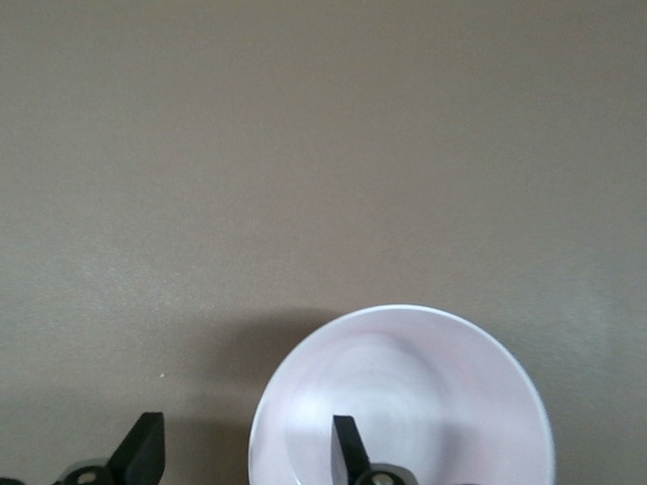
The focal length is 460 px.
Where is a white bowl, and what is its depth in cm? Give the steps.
Position in the image: (444, 405)
Edge pixels: (250, 444), (543, 407)
Apparent size = √((543 − 250)² + (444 − 407)²) = 295 px
Actual size ≈ 11.9 cm
Depth = focal length × actual size ÷ apparent size = 460 × 11.9 ÷ 295 = 18.6 cm
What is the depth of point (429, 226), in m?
0.23
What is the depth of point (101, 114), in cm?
22.3
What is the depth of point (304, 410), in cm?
20.1
